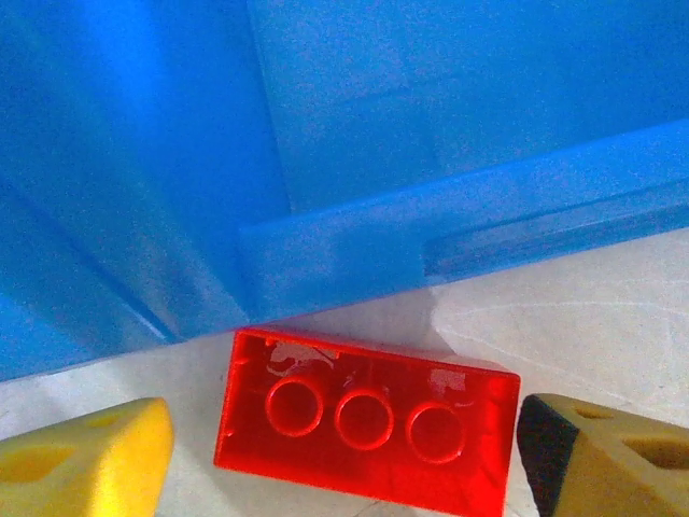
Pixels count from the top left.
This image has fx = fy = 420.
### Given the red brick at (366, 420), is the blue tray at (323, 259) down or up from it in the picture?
up

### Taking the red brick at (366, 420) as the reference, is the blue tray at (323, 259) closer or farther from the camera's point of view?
closer

